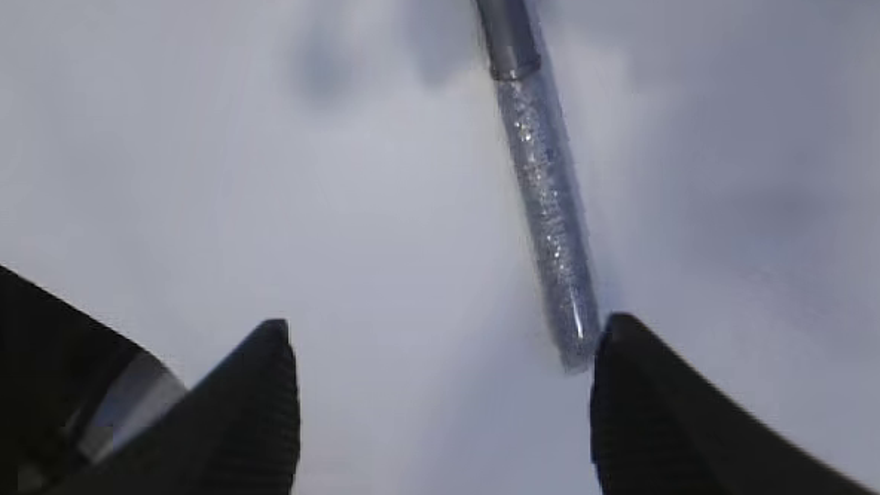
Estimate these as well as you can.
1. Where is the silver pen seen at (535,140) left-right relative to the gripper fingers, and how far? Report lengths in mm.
27 mm right
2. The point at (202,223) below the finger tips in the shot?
no
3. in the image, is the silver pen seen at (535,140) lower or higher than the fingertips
higher
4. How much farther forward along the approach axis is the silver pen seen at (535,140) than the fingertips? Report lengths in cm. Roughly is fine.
8 cm
